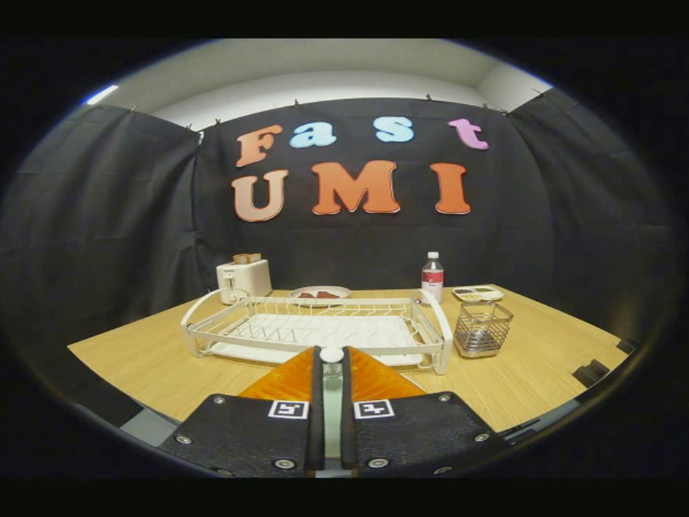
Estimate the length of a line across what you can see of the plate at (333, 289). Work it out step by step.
Actual size ≈ 20.8 cm
Edge pixels: (288, 296), (349, 296)
Apparent size = 349 - 288 = 61 px
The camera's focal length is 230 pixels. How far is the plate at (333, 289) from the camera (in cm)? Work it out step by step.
Depth = focal length * actual size / apparent size = 230 * 20.8 / 61 = 78.4 cm
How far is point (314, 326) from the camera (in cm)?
51.0
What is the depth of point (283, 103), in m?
0.919
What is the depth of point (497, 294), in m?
0.610
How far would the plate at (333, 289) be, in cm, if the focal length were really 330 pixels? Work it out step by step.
Depth = focal length * actual size / apparent size = 330 * 20.8 / 61 = 112.5 cm
